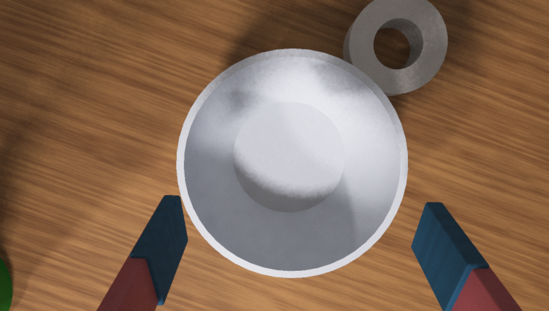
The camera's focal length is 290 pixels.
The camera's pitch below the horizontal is 84 deg.
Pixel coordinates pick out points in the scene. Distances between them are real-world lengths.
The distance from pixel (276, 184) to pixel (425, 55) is 13.0 cm.
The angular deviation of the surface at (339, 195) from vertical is 36 deg.
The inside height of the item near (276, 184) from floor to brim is 4.6 cm.
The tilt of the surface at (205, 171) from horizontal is 65 deg.
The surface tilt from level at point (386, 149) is 74 deg.
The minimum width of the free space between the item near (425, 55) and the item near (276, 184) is 1.7 cm.
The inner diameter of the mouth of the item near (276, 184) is 12.0 cm.
